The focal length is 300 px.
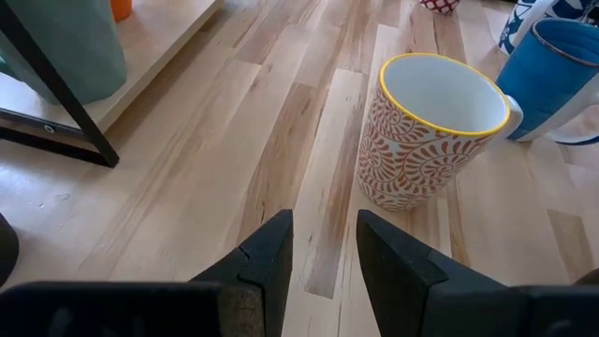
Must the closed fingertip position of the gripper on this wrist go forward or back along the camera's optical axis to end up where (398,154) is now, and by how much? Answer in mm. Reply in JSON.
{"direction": "forward", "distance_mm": 96}

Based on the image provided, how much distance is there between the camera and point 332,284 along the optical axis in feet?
0.721

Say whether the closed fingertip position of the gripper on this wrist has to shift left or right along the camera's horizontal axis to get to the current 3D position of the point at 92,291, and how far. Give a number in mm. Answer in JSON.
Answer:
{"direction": "left", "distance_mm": 35}

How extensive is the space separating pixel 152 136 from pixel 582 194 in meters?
0.424

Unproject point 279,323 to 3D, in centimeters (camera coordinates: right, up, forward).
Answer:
(-0.6, -3.9, 7.8)

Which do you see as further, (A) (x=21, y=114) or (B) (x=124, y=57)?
(B) (x=124, y=57)

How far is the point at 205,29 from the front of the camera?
41.1cm

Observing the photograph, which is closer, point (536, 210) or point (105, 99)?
point (105, 99)

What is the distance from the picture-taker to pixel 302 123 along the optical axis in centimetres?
31.9

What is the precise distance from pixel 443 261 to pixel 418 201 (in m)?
0.189

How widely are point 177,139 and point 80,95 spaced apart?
8.1 centimetres

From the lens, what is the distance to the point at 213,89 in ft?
1.104

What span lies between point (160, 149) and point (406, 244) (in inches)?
10.12

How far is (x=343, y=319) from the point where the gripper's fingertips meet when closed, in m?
0.128

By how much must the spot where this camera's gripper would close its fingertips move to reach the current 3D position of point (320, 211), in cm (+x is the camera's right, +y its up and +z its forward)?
(0.6, -1.4, 14.6)

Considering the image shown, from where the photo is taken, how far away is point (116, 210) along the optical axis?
0.776ft

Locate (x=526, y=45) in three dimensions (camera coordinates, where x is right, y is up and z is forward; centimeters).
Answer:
(21.1, 11.8, 28.2)

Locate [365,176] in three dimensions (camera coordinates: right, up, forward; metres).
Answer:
(0.054, -0.004, 0.257)

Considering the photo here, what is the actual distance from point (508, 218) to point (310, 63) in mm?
278

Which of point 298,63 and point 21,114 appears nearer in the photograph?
point 21,114

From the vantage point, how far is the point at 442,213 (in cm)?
26.6

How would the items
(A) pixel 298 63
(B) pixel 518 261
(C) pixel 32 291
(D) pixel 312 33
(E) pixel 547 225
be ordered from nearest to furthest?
(C) pixel 32 291
(B) pixel 518 261
(E) pixel 547 225
(A) pixel 298 63
(D) pixel 312 33

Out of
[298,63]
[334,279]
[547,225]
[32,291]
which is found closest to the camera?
[32,291]

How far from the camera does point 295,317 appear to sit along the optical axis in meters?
0.203

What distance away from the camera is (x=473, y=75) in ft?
0.706

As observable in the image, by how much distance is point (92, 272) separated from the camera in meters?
0.206

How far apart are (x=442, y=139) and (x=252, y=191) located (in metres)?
0.154
